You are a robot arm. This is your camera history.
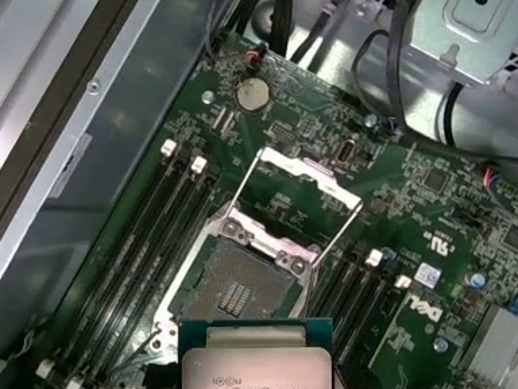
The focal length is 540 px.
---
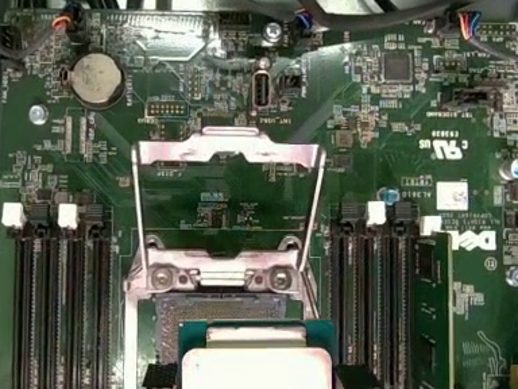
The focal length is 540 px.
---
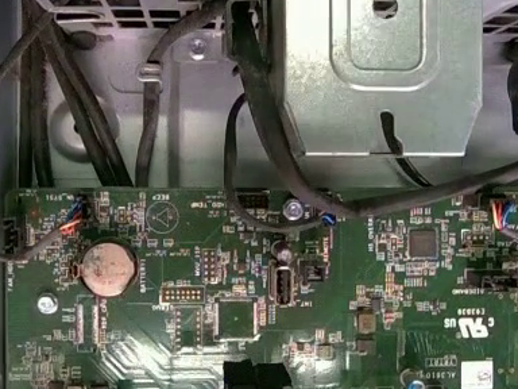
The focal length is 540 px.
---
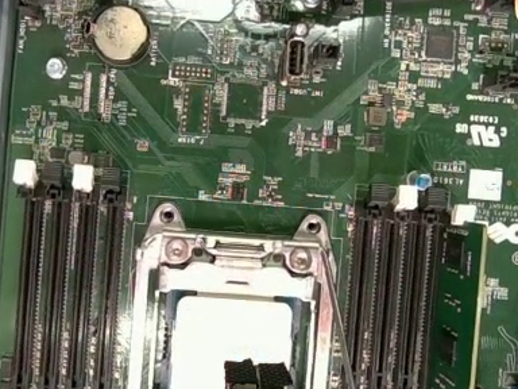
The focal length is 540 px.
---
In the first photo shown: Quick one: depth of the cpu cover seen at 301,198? 32.9cm
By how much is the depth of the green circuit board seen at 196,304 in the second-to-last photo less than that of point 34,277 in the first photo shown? 5.2cm
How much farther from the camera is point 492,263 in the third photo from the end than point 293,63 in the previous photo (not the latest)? 10.0cm
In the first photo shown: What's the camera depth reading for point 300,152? 33.0cm
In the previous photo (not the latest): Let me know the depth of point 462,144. 13.1cm
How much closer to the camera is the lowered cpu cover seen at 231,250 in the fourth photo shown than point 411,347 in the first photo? 12.9cm
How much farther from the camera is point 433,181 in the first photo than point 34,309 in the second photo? 12.7cm
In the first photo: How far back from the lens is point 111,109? 22.8cm
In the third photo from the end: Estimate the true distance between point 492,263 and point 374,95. 8.4cm
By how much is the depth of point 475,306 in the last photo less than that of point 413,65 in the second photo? 4.3cm
